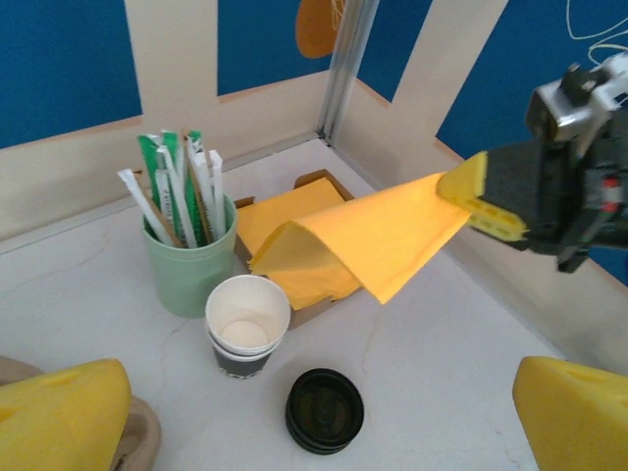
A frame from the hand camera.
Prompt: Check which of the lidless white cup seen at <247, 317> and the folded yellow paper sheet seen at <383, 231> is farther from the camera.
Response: The lidless white cup

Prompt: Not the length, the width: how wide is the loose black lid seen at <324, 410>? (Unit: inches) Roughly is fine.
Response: Approximately 3 inches

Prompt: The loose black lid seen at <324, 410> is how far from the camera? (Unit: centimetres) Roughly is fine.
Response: Approximately 45 centimetres

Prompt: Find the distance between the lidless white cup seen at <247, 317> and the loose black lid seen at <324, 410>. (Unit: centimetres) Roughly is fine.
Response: Approximately 14 centimetres

